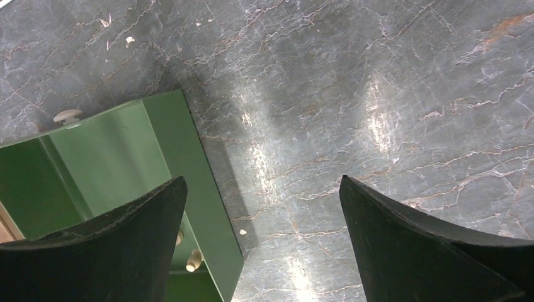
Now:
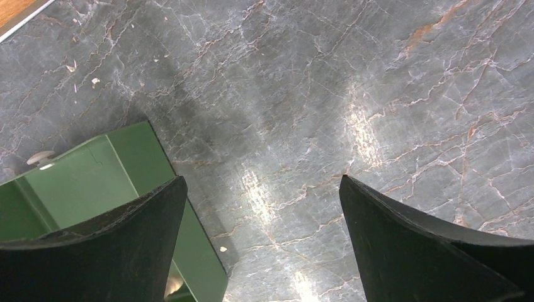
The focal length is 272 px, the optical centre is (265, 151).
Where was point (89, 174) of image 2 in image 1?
[113, 138]
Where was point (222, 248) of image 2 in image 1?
[242, 231]
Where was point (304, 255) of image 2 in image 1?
[326, 249]
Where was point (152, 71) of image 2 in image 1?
[193, 36]
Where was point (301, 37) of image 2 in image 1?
[366, 15]
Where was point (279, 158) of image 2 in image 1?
[317, 146]
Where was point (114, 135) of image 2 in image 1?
[149, 102]
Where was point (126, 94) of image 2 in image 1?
[161, 57]
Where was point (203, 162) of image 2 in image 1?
[235, 141]
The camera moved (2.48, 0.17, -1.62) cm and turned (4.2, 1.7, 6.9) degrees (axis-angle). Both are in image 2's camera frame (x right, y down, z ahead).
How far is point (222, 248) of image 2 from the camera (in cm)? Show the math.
Same point in image 1: (242, 231)
Lens distortion: small
With the camera's turn undone = (242, 231) rotated by (-4.2, -1.7, -6.9) degrees = (244, 256)
Parallax in x = 244 - 222 = 22 px
Pixels from centre = 244 - 265 = -21 px
Depth = (focal length * move right - pixels from centre * move ahead) / parallax = (272 * 2.48 - (-21) * (-1.62)) / 22 = (674.56 - 34.02) / 22 = 640.54 / 22 = 29.1 cm
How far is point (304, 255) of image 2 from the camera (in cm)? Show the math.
Same point in image 1: (326, 249)
Lens distortion: small
With the camera's turn undone = (326, 249) rotated by (-4.2, -1.7, -6.9) degrees = (332, 264)
Parallax in x = 332 - 304 = 28 px
Pixels from centre = 332 - 265 = 67 px
Depth = (focal length * move right - pixels from centre * move ahead) / parallax = (272 * 2.48 - 67 * (-1.62)) / 28 = (674.56 - (-108.54)) / 28 = 783.1 / 28 = 28.0 cm
